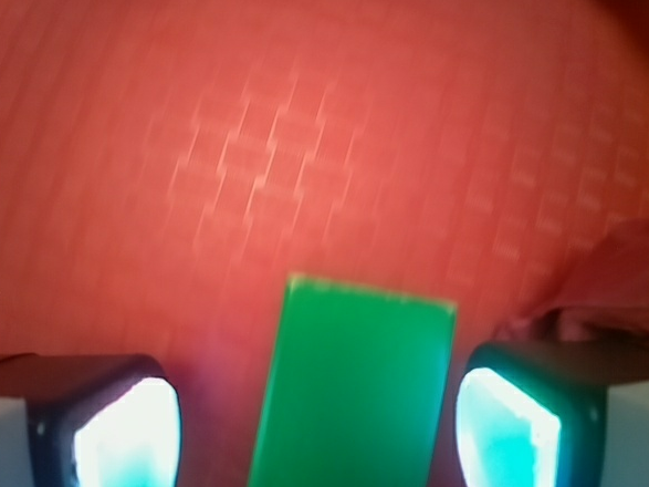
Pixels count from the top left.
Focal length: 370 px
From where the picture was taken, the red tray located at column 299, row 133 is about 9.0 centimeters away.
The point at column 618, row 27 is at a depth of 9.8 centimeters.
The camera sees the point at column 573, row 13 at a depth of 9.7 centimeters.
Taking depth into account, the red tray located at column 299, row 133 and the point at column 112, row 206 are 5.0 centimeters apart.
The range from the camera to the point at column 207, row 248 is 8.7 centimeters.
